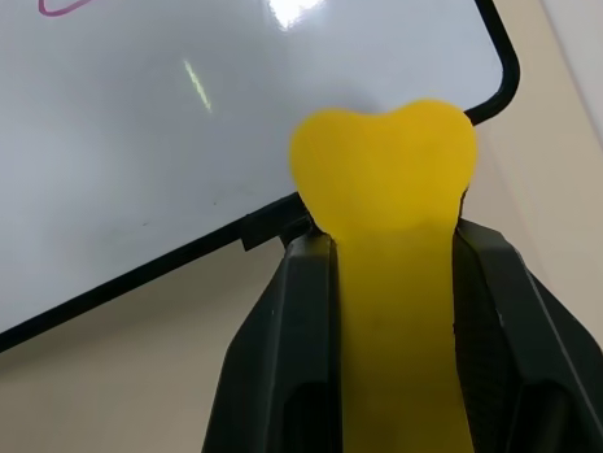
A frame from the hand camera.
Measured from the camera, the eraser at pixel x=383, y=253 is 3.4 inches away.
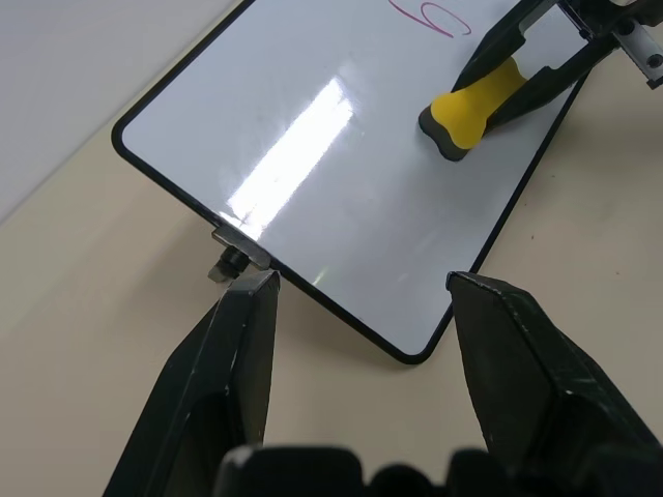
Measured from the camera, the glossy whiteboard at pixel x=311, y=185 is 8.1 inches away.
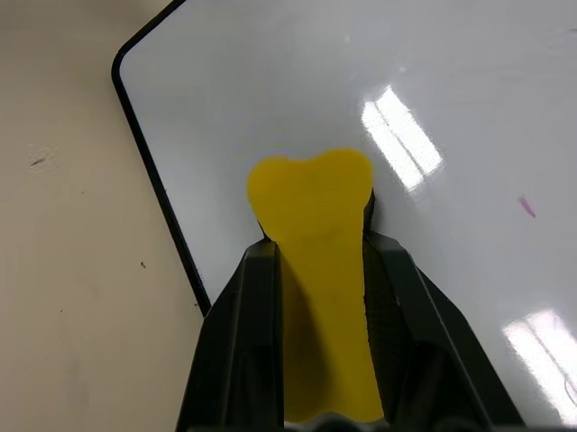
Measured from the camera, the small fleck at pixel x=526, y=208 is 3.6 inches away.
